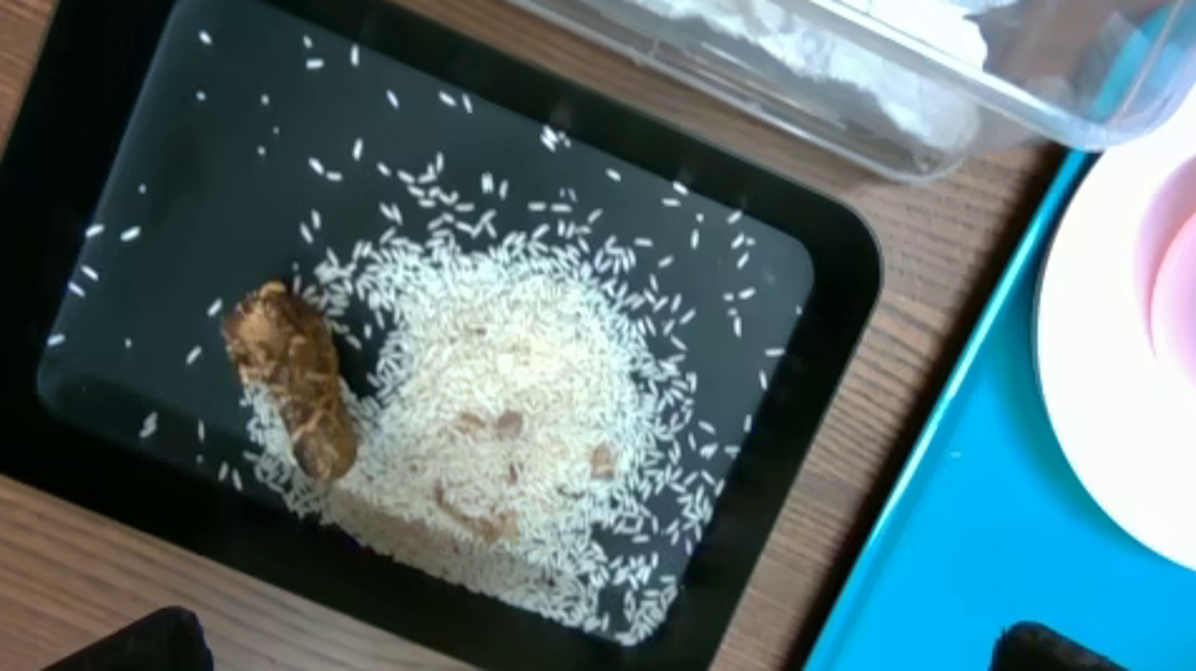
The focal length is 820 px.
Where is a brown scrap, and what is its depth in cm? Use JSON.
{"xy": [275, 327], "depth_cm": 26.9}
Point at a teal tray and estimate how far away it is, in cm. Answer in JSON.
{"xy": [998, 551], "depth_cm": 30.9}
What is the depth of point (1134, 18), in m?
0.216
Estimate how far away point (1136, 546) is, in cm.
31.0
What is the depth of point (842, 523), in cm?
30.9
